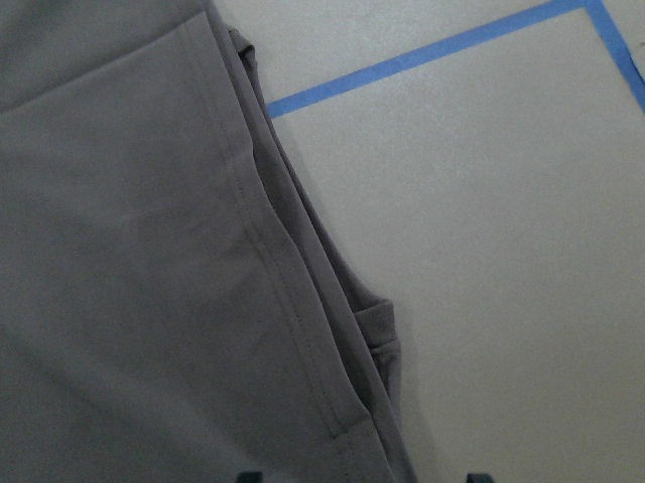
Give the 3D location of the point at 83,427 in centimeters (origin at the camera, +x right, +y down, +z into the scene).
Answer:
(-12.0, 9.3, 23.1)

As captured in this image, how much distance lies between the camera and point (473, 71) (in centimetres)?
25.1

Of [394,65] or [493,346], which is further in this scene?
[394,65]

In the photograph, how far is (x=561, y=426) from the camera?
0.662 feet

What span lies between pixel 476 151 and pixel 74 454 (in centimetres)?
25.2

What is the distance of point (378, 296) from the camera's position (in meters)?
0.229

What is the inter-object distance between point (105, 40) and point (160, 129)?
0.081 m

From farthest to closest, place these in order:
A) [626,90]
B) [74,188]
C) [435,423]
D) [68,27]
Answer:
1. [68,27]
2. [74,188]
3. [626,90]
4. [435,423]

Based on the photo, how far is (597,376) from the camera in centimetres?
20.5

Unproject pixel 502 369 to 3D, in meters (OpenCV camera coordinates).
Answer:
(0.081, 0.059, 0.211)

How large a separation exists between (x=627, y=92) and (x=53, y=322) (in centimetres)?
32.0

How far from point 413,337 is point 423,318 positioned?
0.034 feet

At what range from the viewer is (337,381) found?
0.704ft

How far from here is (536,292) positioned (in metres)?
0.217

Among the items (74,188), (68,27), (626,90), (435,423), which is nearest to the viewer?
(435,423)

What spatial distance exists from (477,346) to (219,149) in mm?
168

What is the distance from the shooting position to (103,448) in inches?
8.94

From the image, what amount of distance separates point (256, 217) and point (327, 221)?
37 millimetres

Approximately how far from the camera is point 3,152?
0.936 feet

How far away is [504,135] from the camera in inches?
9.42

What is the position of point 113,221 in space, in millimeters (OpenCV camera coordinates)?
(-116, -10, 258)

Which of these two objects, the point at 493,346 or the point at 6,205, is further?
the point at 6,205

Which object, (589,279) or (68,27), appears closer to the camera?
(589,279)
